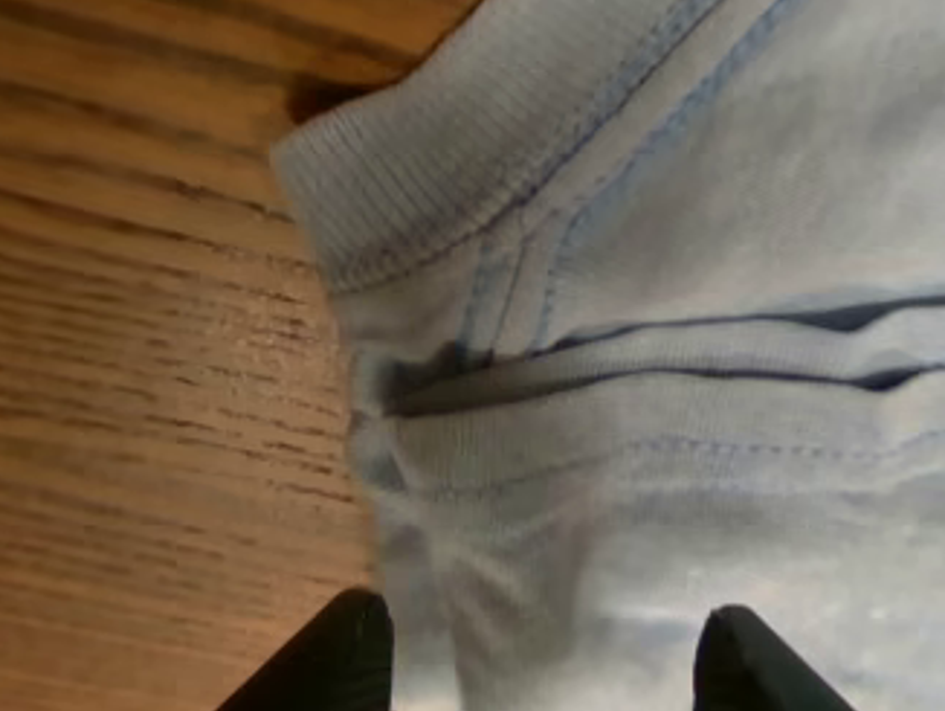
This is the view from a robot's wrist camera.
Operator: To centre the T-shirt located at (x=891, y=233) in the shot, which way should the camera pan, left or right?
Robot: right
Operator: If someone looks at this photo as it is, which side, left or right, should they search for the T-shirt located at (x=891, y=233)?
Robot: right
